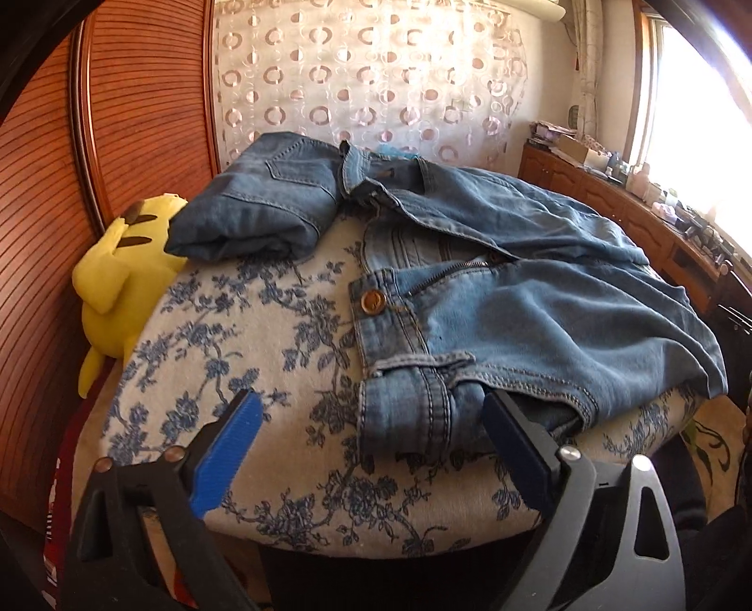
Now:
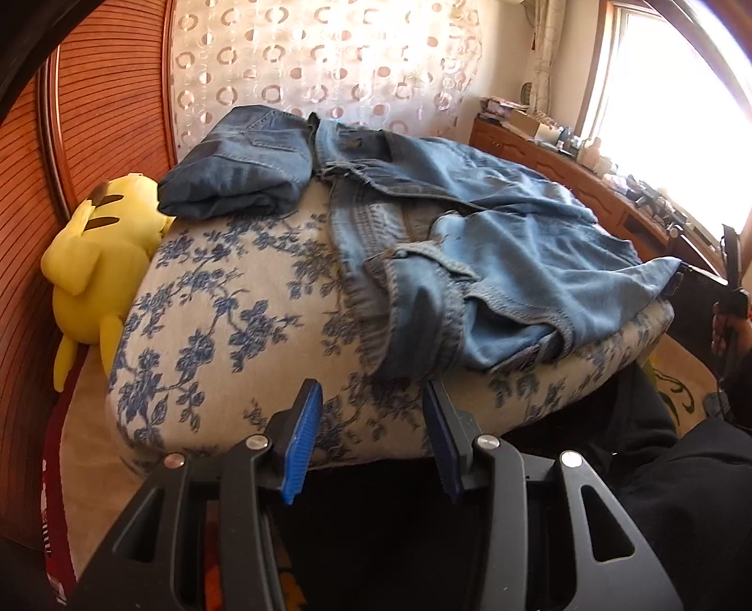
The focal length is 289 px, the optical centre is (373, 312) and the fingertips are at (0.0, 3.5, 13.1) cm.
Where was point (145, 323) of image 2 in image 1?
[141, 374]
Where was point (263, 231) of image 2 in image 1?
[271, 281]
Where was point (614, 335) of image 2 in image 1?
[657, 415]
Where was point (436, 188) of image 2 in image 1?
[470, 230]
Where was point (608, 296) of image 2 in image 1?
[648, 362]
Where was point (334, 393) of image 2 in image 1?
[309, 491]
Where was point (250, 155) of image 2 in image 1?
[263, 193]
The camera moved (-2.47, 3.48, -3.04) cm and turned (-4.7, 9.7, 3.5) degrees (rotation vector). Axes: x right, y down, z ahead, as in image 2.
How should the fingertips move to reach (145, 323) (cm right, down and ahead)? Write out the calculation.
Match in image 1: (141, 374)
Lens distortion: too large to triangulate
Estimated depth: about 15.5 cm
Right of the camera: about -15.8 cm
Down from the camera: about 0.7 cm
Offset = (right, down, depth) - fingertips = (-15.8, 0.7, 15.5) - (0.0, 3.5, 13.1) = (-15.8, -2.8, 2.4) cm
Would closing now pinch that exact spot? no
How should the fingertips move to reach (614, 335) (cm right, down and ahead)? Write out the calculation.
Match in image 1: (657, 415)
Lens distortion: too large to triangulate
Estimated depth: about 19.9 cm
Right of the camera: about 22.6 cm
Down from the camera: about 2.1 cm
Offset = (right, down, depth) - fingertips = (22.6, 2.1, 19.9) - (0.0, 3.5, 13.1) = (22.6, -1.4, 6.8) cm
Would closing now pinch that exact spot? no
